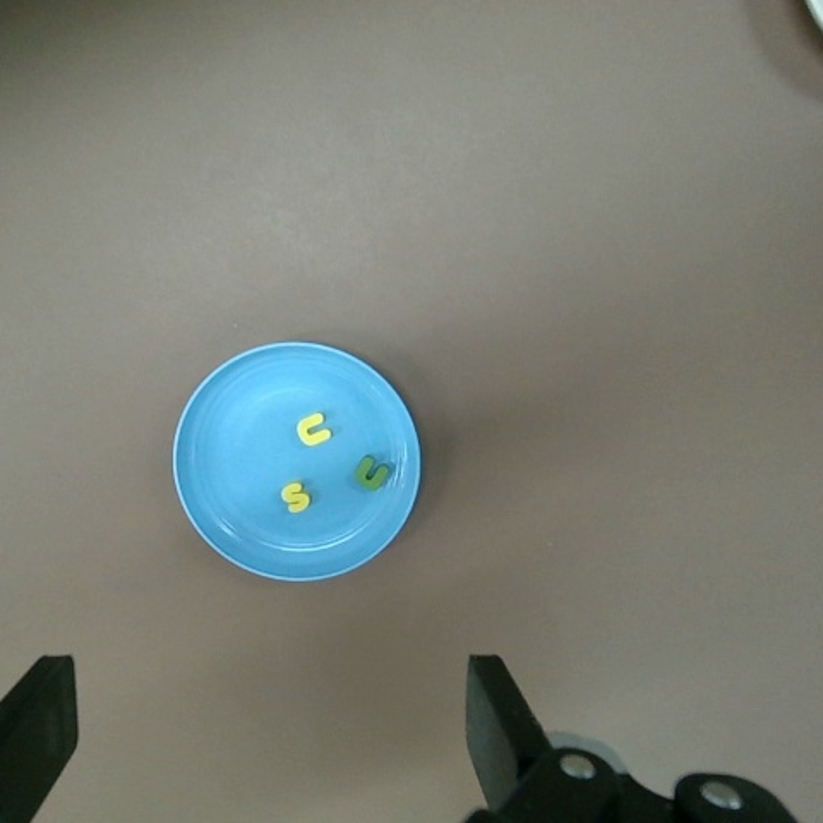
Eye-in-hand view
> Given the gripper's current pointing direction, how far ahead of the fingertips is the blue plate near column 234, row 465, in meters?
0.388 meters.
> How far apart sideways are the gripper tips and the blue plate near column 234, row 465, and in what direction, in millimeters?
Left 58 millimeters.
